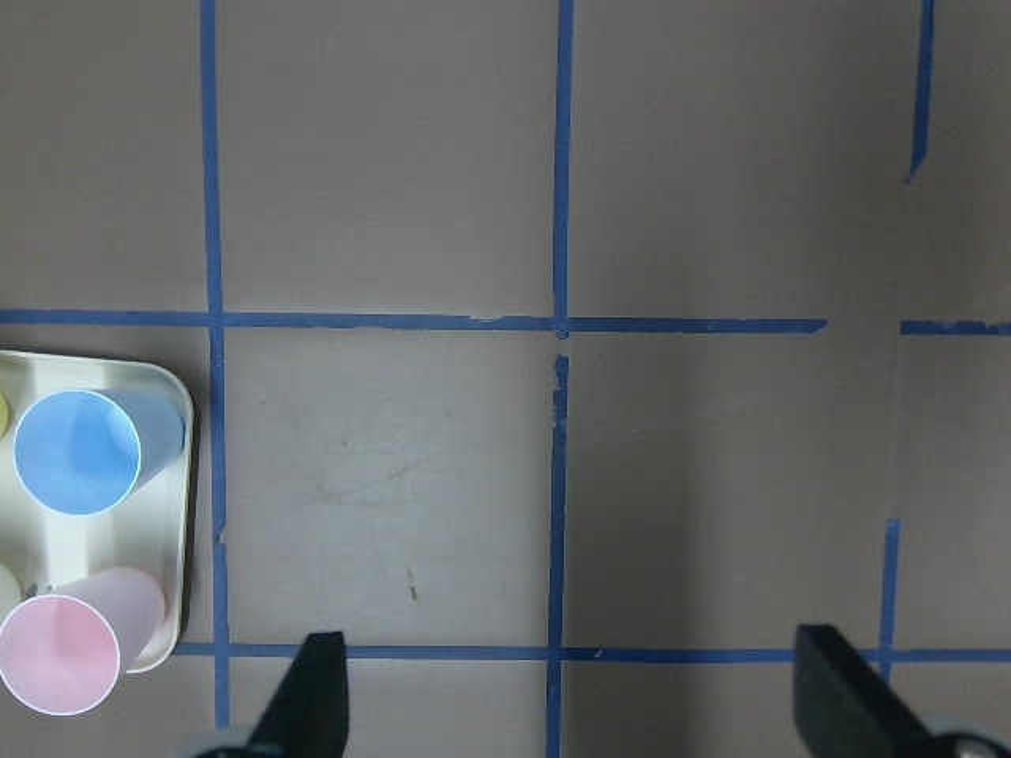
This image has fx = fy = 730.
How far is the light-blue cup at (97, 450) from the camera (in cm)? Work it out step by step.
True size ≈ 8.1 cm
Opposite edges: (97, 390), (97, 512)
Size in the image = 512 − 390 = 122 px
Depth = focal length × true size ÷ size in the image = 730 × 8.1 ÷ 122 = 48.5 cm
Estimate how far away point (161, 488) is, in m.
0.518
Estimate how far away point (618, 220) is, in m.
0.504
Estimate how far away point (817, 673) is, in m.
0.135
